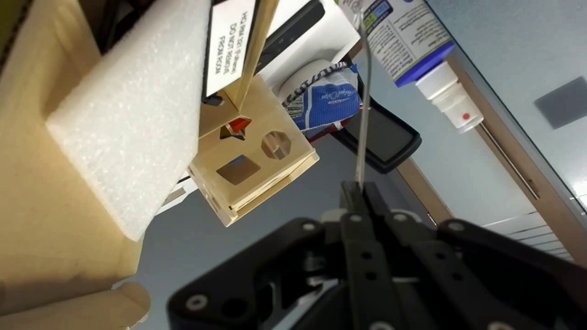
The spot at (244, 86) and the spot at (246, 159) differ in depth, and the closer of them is the spot at (244, 86).
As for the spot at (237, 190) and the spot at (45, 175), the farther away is the spot at (237, 190).
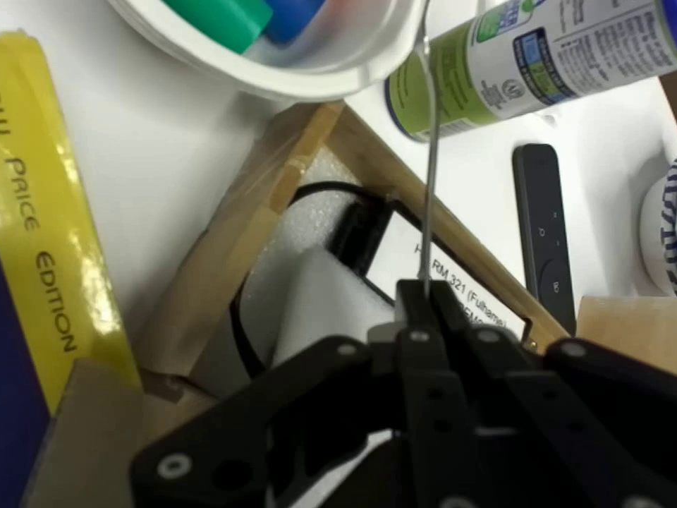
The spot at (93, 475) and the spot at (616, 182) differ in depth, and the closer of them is the spot at (93, 475).
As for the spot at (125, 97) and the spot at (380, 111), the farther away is the spot at (380, 111).
